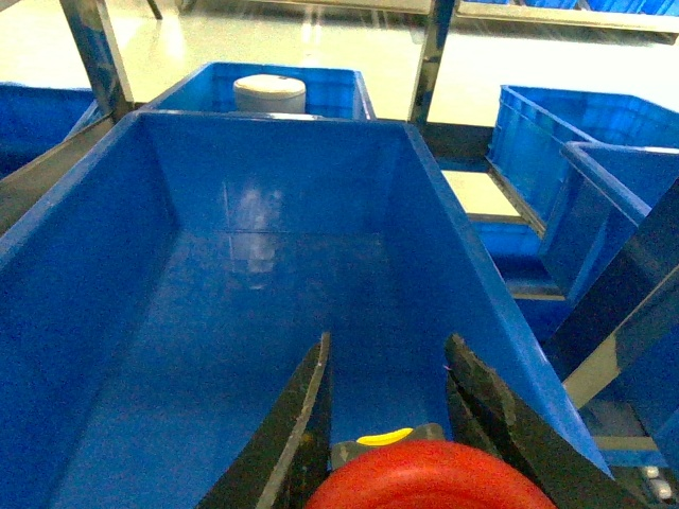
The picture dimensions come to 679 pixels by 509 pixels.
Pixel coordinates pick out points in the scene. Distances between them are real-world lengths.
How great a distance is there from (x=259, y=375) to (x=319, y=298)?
13.2cm

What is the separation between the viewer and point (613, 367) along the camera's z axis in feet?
1.038

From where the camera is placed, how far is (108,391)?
402mm

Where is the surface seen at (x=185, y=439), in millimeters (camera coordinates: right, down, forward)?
(-144, 155, 373)

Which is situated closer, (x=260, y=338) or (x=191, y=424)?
(x=191, y=424)

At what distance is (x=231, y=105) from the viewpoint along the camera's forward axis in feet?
3.067

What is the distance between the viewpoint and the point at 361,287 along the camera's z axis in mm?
547

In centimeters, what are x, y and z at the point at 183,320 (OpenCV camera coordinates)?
(-18.9, 6.5, 48.6)

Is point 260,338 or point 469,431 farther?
point 260,338

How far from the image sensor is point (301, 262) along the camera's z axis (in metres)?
0.581

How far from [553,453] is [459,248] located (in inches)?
11.33

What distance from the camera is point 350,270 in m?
0.571

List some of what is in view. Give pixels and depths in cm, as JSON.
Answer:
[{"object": "wide mushroom cap", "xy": [430, 480], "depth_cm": 6.3}]

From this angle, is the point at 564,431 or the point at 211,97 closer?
the point at 564,431

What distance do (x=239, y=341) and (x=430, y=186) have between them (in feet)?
0.862

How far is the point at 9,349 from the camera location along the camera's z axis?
0.286 m

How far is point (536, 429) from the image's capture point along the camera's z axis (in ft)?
0.227

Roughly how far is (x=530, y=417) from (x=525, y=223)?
2.801ft
